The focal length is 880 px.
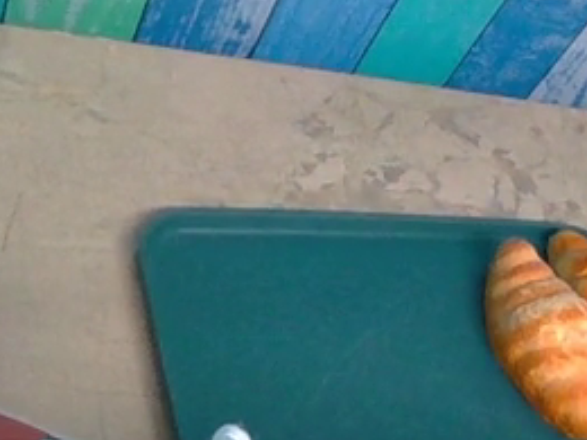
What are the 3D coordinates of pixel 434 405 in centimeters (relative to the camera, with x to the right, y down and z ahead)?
(8.2, 10.8, 51.9)

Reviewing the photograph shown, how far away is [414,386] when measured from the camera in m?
0.521

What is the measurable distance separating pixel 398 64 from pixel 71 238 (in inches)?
14.02

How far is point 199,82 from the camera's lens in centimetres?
61.5

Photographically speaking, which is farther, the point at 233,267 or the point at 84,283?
the point at 233,267

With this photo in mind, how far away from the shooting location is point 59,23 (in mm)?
609

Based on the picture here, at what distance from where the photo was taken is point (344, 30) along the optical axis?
69.2 centimetres

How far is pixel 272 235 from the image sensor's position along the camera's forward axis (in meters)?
0.549

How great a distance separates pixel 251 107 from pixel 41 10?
15.8cm

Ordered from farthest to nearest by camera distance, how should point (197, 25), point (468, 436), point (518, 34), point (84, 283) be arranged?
point (518, 34), point (197, 25), point (468, 436), point (84, 283)

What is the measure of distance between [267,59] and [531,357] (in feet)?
1.004

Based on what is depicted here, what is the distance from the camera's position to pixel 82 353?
44.8cm

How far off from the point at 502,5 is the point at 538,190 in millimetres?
152

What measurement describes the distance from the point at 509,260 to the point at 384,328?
108 millimetres

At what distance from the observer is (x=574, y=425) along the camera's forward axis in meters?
0.534

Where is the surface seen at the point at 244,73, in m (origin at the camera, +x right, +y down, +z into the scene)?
(-0.036, -0.107, 0.643)

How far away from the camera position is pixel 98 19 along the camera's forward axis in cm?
61.5

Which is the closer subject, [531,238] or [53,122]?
[53,122]

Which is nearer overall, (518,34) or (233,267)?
(233,267)

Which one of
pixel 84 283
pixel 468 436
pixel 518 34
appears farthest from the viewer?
pixel 518 34

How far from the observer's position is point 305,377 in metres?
0.493

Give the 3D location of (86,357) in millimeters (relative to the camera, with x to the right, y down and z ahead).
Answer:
(-106, 71, 448)
